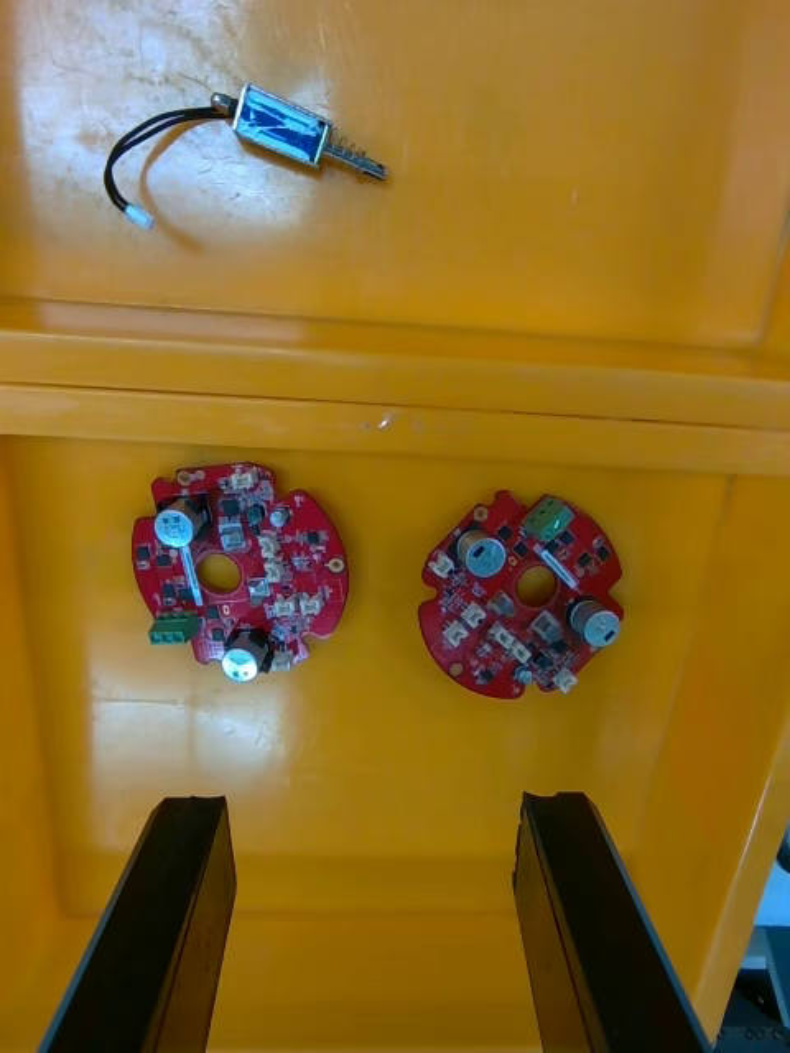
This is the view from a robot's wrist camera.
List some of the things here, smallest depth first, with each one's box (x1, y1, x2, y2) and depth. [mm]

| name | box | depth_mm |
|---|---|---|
| small metal solenoid | [104, 84, 388, 229] | 210 |
| red circuit board | [132, 462, 349, 670] | 261 |
| red circuit board | [418, 492, 624, 699] | 276 |

